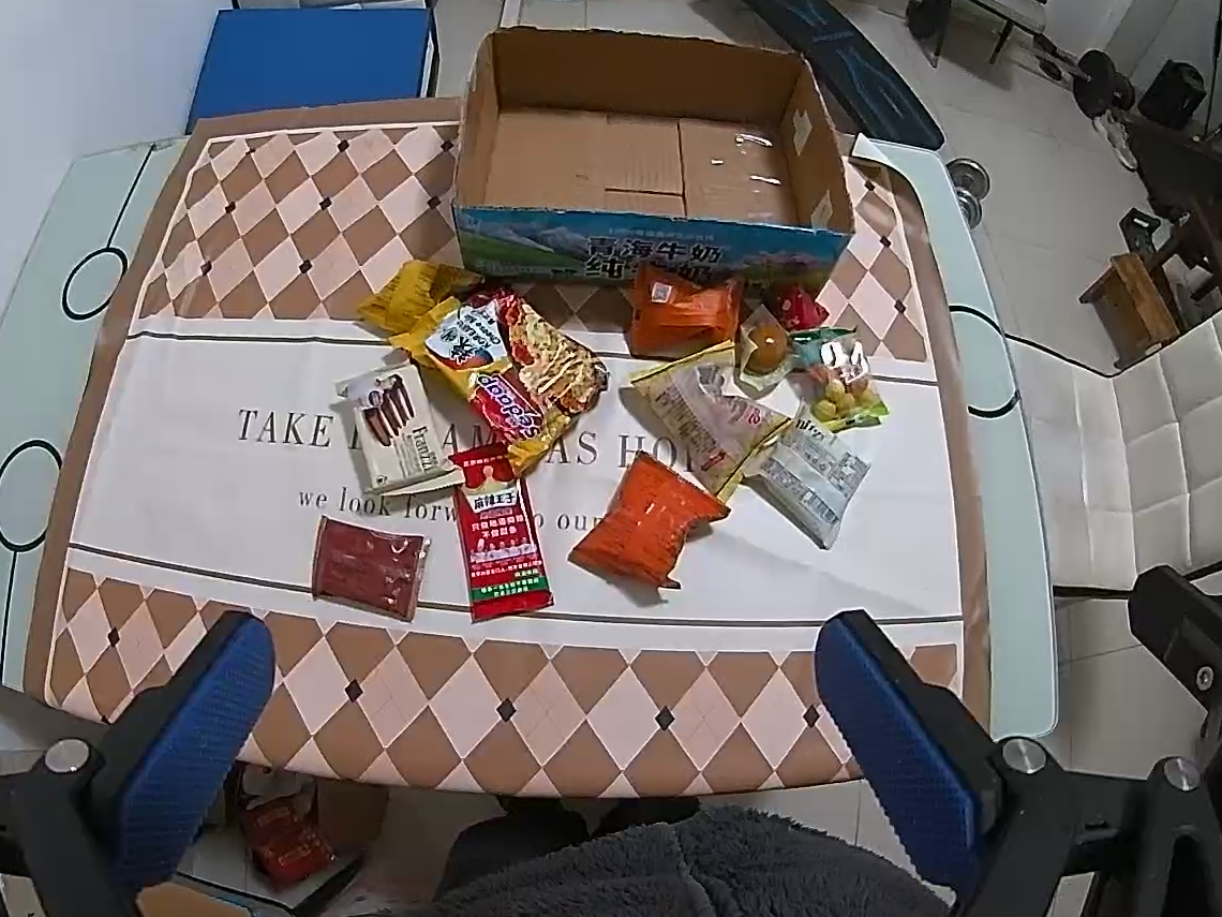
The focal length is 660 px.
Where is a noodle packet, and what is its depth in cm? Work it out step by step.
Position in the image: (672, 309)
Endpoints: (633, 309), (735, 321)
Apparent size = √((735 − 633)² + (321 − 309)²) = 103 px
Physical size ≈ 9.2 cm
Depth = focal length × physical size ÷ apparent size = 660 × 9.2 ÷ 103 = 59.0 cm
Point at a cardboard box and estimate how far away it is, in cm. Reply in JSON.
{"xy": [606, 149], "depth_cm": 67.4}
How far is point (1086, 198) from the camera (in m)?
1.592
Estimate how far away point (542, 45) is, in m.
0.620
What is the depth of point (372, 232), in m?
0.650
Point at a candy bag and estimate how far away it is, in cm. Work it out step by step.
Position in the image: (654, 507)
Endpoints: (620, 575), (684, 481)
Apparent size = √((684 − 620)² + (575 − 481)²) = 114 px
Physical size ≈ 9.0 cm
Depth = focal length × physical size ÷ apparent size = 660 × 9.0 ÷ 114 = 52.1 cm
